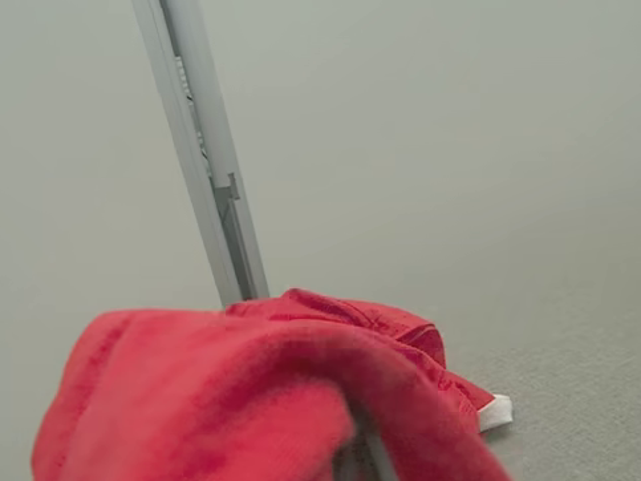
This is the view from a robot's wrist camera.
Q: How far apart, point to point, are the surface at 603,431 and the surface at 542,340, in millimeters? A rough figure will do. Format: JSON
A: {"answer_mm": 128}
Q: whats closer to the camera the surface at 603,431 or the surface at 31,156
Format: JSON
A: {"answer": "surface at 603,431"}
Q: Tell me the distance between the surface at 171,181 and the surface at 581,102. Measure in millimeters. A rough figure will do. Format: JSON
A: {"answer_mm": 701}
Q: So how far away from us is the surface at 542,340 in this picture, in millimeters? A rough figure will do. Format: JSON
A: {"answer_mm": 483}
